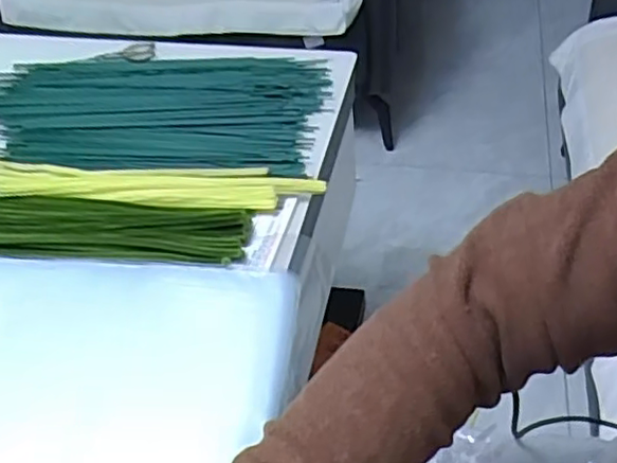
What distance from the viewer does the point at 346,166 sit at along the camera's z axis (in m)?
1.603

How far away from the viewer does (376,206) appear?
58.30 inches

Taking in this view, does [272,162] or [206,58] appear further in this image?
[206,58]

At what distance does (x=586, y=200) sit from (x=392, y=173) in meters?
1.312

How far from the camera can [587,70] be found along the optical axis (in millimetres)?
1227

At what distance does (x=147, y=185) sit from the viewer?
68.3cm

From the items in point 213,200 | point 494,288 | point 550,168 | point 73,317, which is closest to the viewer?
point 494,288

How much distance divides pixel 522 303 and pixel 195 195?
41.7 centimetres

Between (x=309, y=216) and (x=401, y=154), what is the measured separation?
1029 millimetres

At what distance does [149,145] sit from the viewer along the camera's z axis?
0.759m

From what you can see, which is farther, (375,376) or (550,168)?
(550,168)

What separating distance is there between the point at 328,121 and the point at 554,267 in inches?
19.88

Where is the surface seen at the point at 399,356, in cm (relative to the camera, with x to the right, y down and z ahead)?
(4.5, 6.1, 33.4)

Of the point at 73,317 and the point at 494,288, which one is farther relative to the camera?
the point at 73,317

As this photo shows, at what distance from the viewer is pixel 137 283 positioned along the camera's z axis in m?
0.598

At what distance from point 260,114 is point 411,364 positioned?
0.507m

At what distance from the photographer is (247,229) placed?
2.067 ft

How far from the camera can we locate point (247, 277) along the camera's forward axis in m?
0.586

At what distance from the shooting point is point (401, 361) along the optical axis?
33.2 centimetres

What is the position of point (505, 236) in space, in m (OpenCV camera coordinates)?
(0.098, 0.003, 0.330)

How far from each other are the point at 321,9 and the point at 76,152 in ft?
2.702

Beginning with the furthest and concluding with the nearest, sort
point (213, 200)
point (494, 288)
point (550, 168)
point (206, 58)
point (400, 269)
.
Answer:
1. point (550, 168)
2. point (400, 269)
3. point (206, 58)
4. point (213, 200)
5. point (494, 288)

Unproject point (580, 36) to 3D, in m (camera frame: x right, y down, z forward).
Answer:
(0.539, -0.387, 1.297)
